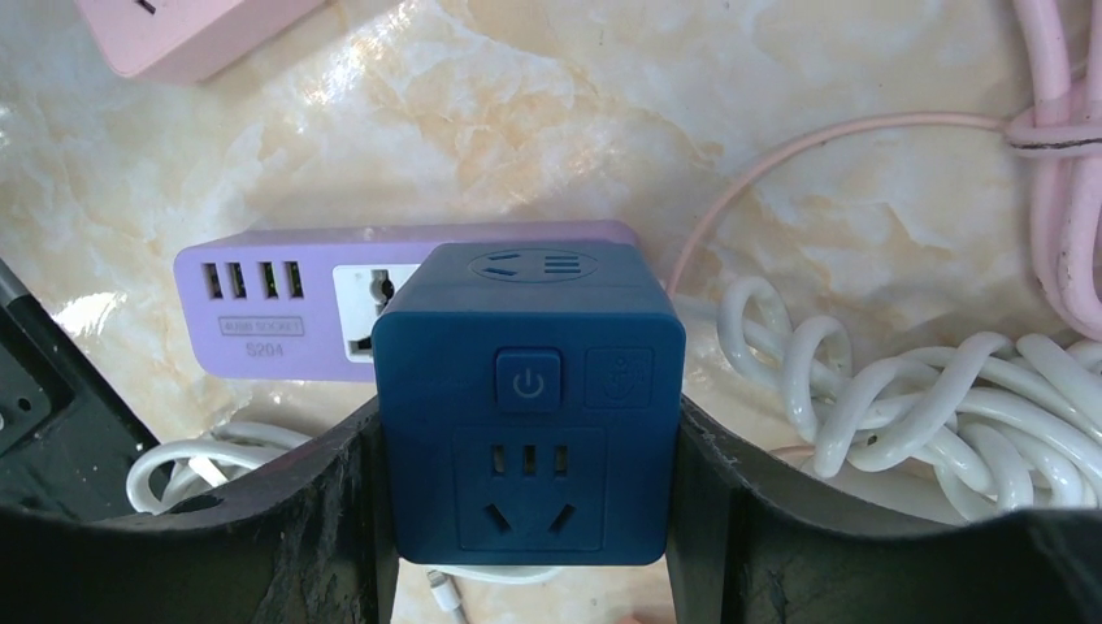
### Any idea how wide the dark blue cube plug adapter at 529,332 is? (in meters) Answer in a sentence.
The span of the dark blue cube plug adapter at 529,332 from edge to edge is 0.057 meters.

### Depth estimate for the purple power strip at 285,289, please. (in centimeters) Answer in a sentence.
The purple power strip at 285,289 lies at roughly 18.8 centimeters from the camera.

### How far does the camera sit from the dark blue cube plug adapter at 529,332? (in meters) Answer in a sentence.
From where the picture was taken, the dark blue cube plug adapter at 529,332 is about 0.102 meters away.

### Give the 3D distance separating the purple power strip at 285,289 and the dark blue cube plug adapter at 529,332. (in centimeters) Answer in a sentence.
The Euclidean distance from the purple power strip at 285,289 to the dark blue cube plug adapter at 529,332 measures 12.2 centimeters.

